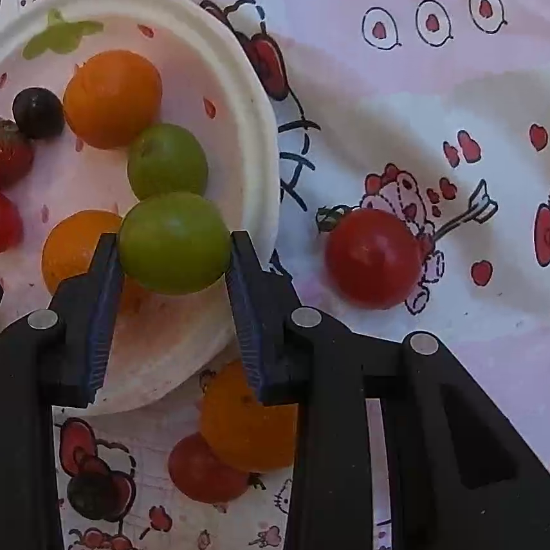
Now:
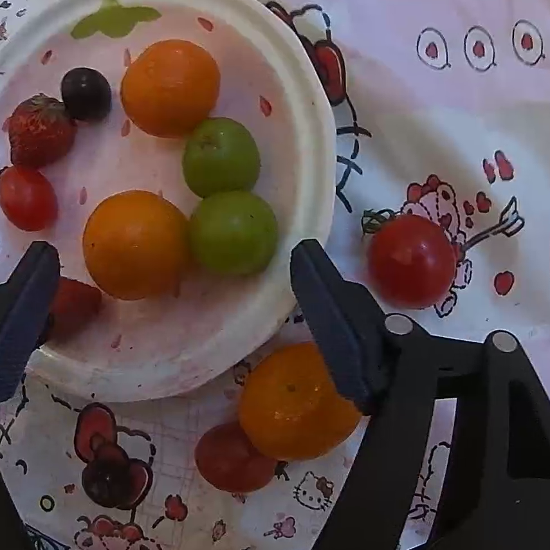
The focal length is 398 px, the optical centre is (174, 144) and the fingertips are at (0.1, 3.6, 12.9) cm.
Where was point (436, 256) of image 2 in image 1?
[396, 250]
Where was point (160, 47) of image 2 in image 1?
[97, 59]
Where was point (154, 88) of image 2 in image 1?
[90, 100]
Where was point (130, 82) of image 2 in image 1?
[70, 96]
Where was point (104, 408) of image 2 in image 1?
[83, 423]
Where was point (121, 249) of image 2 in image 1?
[73, 263]
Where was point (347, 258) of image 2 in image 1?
[303, 259]
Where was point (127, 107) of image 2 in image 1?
[69, 121]
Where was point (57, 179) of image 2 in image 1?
[20, 199]
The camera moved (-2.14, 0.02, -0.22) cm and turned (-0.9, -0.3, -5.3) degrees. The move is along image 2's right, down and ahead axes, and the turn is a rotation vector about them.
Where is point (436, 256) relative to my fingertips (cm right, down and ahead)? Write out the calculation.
Same point in image 1: (396, 250)
Lens distortion: too large to triangulate
Depth by eye ≈ 10.5 cm
Right of the camera ≈ 8.5 cm
Down from the camera ≈ 3.6 cm
Offset = (right, down, depth) − fingertips = (8.5, 3.6, 10.5) − (0.1, 3.6, 12.9) = (8.4, 0.0, -2.4) cm
If I closed now, would that point be between the fingertips? no
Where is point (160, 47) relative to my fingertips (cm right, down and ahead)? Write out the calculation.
Same point in image 1: (97, 59)
Lens distortion: small
With the camera's turn undone = (97, 59) rotated by (0.9, 0.3, 5.3) degrees = (107, 46)
Disparity in x = 107 − 160 = -53 px
Pixels from centre = 107 − 174 = -67 px
Depth = (focal length × move right − pixels from centre × move ahead) / disparity = (398 × (-2.14) − (-67) × (-0.22)) / (-53) = (-851.72 − 14.74) / (-53) = -866.46 / (-53) = 16.3 cm
Right of the camera = (x − centre x) × depth / focal length = (160 − 174) × 16.3 / 398 = -0.6 cm
Down from the camera = (y − centre y) × depth / focal length = (47 − 144) × 16.3 / 398 = -4.0 cm
Offset = (right, down, depth) − fingertips = (-0.6, -4.0, 16.3) − (0.1, 3.6, 12.9) = (-0.7, -7.6, 3.4) cm
If I closed now, would that point be between the fingertips? no
